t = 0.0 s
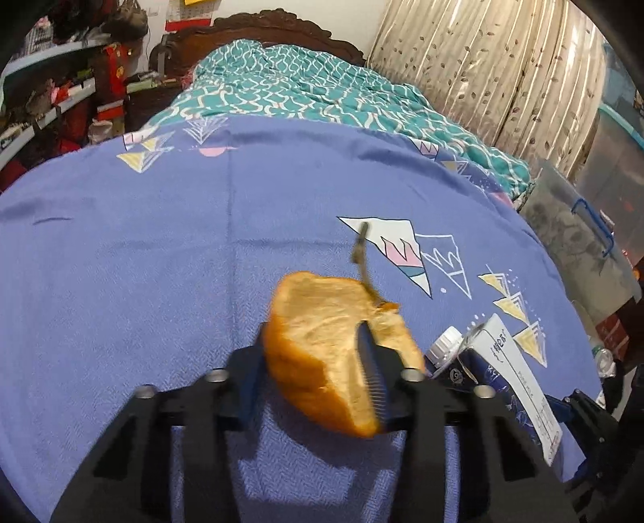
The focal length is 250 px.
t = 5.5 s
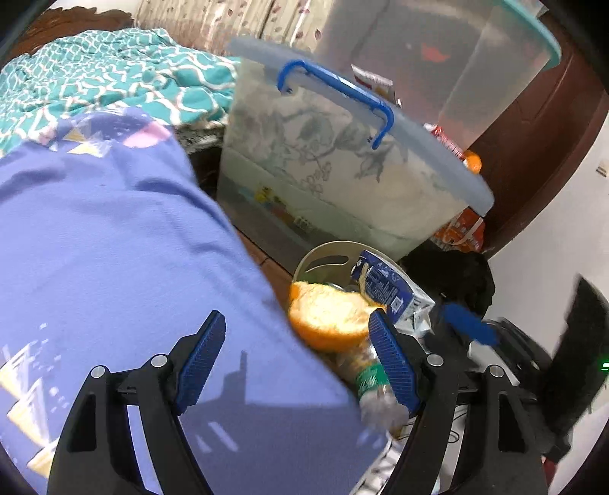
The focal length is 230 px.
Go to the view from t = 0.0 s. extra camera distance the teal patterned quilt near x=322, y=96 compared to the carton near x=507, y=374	71.6 centimeters
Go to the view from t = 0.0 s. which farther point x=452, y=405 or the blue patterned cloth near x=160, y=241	the blue patterned cloth near x=160, y=241
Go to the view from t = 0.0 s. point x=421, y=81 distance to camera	124.4 centimeters
